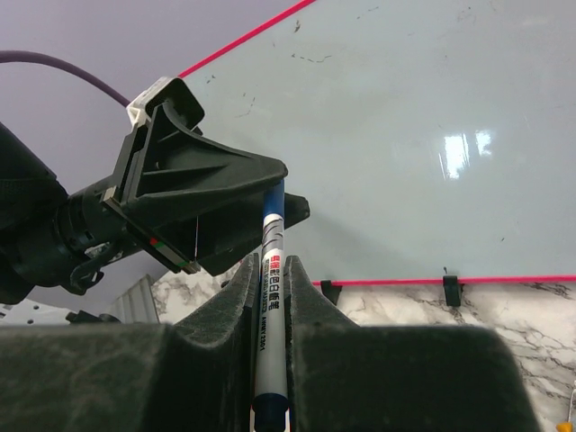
From the viewpoint of this photo, the white marker at <272, 271> is 5.3 inches away.
From the viewpoint of this photo, point <76, 232> is 8.9 inches away.
From the viewpoint of this photo, point <384, 319> is 15.3 inches away.
From the viewpoint of this photo, point <136, 201> is 7.1 inches away.
